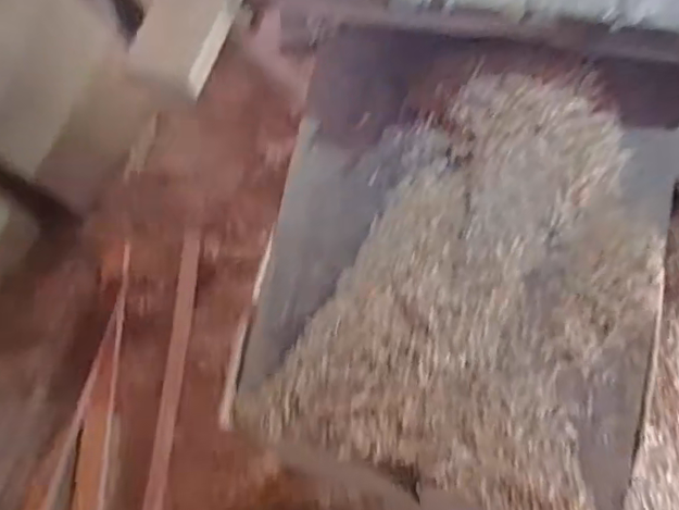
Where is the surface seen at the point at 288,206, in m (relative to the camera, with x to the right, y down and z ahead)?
(-0.088, -0.087, 1.109)

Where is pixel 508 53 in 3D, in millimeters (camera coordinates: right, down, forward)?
(276, -327, 1008)

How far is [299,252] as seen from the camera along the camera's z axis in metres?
1.091

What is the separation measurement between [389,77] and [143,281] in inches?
37.11

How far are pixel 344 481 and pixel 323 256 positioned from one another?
21.97 inches

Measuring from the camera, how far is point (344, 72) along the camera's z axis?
110.6cm

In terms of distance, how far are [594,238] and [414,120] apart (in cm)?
35.9

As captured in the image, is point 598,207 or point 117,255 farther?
point 117,255

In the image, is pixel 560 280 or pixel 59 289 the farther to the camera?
pixel 59 289

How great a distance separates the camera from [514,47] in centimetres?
100.4

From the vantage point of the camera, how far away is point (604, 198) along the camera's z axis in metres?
0.984

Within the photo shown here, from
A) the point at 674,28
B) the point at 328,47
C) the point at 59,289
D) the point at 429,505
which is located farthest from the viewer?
the point at 59,289

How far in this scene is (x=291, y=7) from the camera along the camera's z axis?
1041 millimetres

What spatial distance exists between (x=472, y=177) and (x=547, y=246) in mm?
165

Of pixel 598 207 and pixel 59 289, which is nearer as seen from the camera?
pixel 598 207

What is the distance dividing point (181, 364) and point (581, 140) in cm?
110.3

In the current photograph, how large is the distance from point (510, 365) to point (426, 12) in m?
0.567

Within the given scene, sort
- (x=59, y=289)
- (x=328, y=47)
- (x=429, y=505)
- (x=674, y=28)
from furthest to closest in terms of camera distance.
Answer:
1. (x=59, y=289)
2. (x=429, y=505)
3. (x=328, y=47)
4. (x=674, y=28)

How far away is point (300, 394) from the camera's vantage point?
1.045 m

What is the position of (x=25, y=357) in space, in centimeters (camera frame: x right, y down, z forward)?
(-77.7, 25.0, 162.7)

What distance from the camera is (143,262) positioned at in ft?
5.715

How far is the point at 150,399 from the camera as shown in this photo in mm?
1574

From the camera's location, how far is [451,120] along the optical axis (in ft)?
3.499
